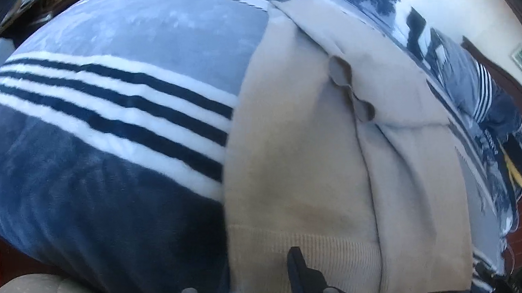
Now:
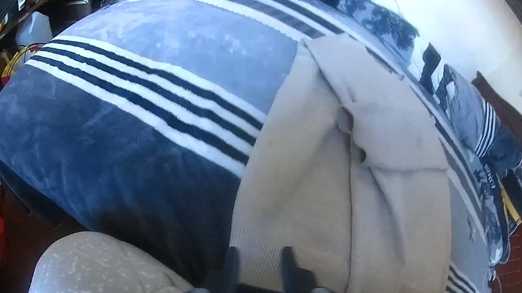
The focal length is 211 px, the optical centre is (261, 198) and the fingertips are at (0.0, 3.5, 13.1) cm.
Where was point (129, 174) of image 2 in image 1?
[44, 202]
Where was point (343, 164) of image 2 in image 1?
[347, 125]
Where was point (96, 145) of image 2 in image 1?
[17, 172]
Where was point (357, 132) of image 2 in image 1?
[357, 83]
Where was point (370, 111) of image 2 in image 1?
[364, 61]
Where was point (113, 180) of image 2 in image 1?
[30, 211]
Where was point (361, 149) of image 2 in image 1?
[367, 102]
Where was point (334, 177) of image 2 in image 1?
[341, 142]
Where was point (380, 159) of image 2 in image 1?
[388, 113]
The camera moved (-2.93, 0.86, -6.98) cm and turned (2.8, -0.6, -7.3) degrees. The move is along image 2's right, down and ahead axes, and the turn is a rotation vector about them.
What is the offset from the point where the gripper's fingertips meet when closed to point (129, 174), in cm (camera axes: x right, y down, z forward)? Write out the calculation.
Match in image 1: (44, 202)
Lens distortion: too large to triangulate
Depth: about 15.9 cm
Right of the camera: about -11.7 cm
Down from the camera: about -2.1 cm
From the fingertips = (right, down, depth) - fingertips = (-11.7, -2.1, 15.9) - (0.0, 3.5, 13.1) = (-11.7, -5.6, 2.8) cm
If I closed now, would that point be between the fingertips? no
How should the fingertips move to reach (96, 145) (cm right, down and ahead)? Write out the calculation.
Match in image 1: (17, 172)
Lens distortion: too large to triangulate
Depth: about 15.2 cm
Right of the camera: about -15.8 cm
Down from the camera: about -5.0 cm
From the fingertips = (right, down, depth) - fingertips = (-15.8, -5.0, 15.2) - (0.0, 3.5, 13.1) = (-15.8, -8.5, 2.1) cm
If I closed now, would that point be between the fingertips? no
